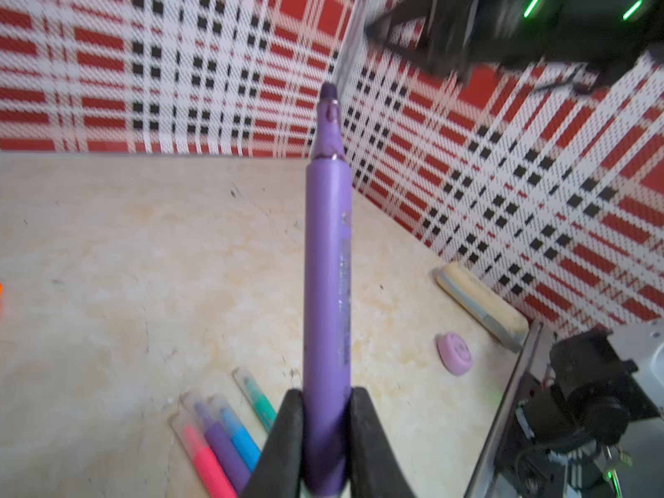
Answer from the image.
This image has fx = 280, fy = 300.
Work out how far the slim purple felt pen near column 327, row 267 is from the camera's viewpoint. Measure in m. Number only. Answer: 0.077
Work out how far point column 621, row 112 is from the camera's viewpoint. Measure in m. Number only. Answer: 0.492
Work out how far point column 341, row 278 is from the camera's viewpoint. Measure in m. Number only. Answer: 0.078
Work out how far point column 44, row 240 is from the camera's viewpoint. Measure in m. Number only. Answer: 0.329
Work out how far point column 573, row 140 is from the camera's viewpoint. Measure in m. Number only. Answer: 0.538
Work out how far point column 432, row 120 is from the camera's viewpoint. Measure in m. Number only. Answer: 0.696
